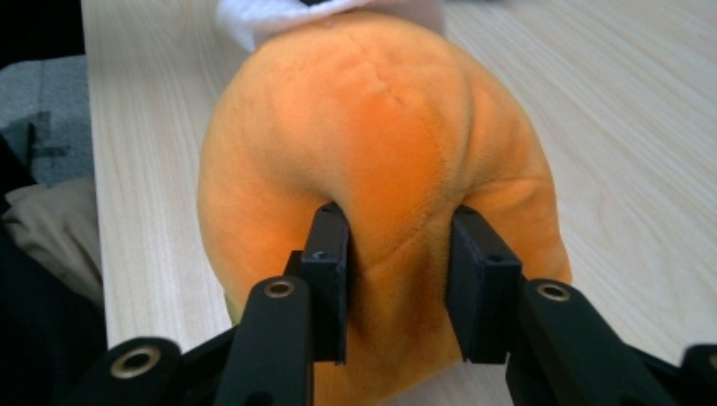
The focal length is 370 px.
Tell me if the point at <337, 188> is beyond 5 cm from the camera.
Yes.

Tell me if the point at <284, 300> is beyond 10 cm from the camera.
No.

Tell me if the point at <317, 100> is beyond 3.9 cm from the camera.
Yes.

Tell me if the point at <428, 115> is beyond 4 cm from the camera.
Yes.

